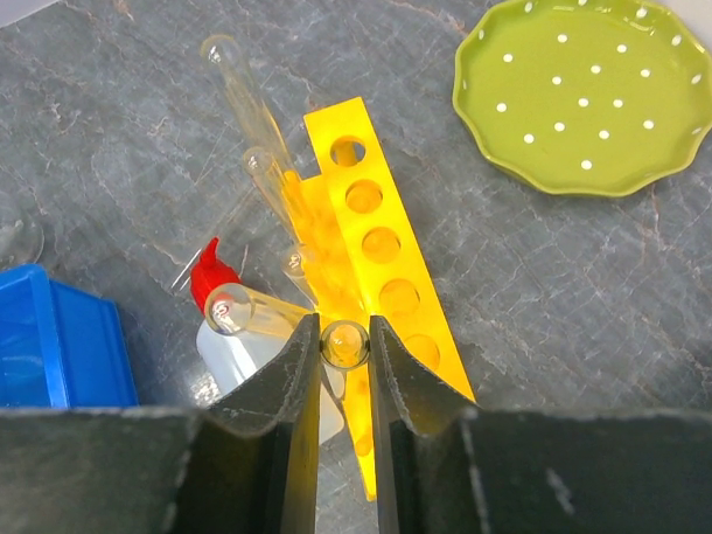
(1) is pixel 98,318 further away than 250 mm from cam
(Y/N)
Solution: Y
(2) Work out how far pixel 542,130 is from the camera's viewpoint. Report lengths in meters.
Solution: 0.357 m
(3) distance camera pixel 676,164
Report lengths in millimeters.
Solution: 329 mm
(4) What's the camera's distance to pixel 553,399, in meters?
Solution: 0.308 m
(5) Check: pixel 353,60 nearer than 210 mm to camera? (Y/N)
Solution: N
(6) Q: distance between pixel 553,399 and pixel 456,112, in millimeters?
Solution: 220 mm
